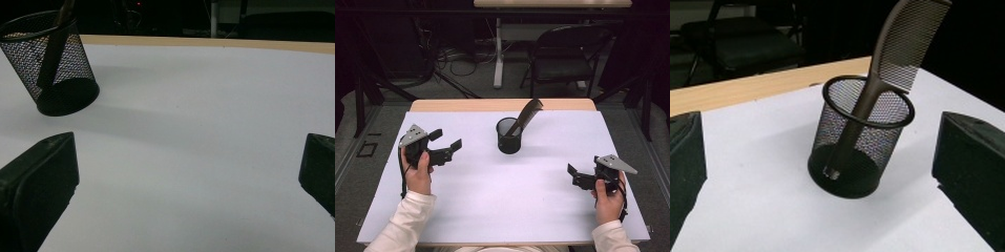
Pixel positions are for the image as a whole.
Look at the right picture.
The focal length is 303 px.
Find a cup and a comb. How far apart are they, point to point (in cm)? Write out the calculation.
Cup: pixel (861, 138), depth: about 27.2 cm
Comb: pixel (907, 36), depth: about 31.4 cm
Offset in the image plane: about 11.9 cm
Depth offset = 31.4 - 27.2 = 4.2 cm
Straight-line distance = sqrt(offset in the image plane^2 + depth offset^2) = sqrt(11.9^2 + 4.2^2) = 12.6 cm
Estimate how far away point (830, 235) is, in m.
0.28
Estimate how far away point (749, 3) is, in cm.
101.5
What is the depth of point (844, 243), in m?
0.27
